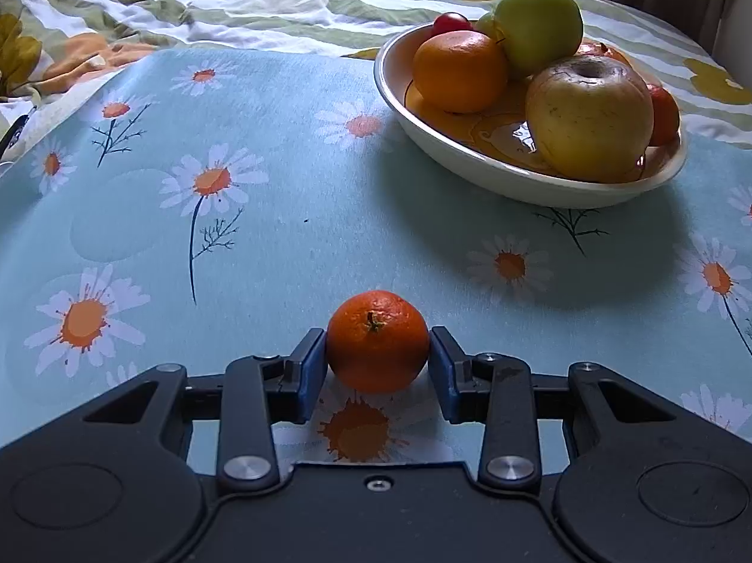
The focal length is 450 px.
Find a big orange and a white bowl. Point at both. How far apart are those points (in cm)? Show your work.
Big orange: at (377, 337), depth: about 13.5 cm
White bowl: at (530, 187), depth: about 19.8 cm
Difference across the image: about 8.9 cm
Depth difference = 19.8 - 13.5 = 6.3 cm
Straight-line distance = sqrt(difference across the image^2 + depth difference^2) = sqrt(8.9^2 + 6.3^2) = 10.9 cm
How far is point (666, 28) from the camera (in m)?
0.996
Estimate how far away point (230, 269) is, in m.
0.197
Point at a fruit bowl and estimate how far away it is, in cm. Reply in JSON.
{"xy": [504, 171], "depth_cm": 19.3}
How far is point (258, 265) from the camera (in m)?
0.199
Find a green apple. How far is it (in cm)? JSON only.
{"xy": [536, 22], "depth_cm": 22.1}
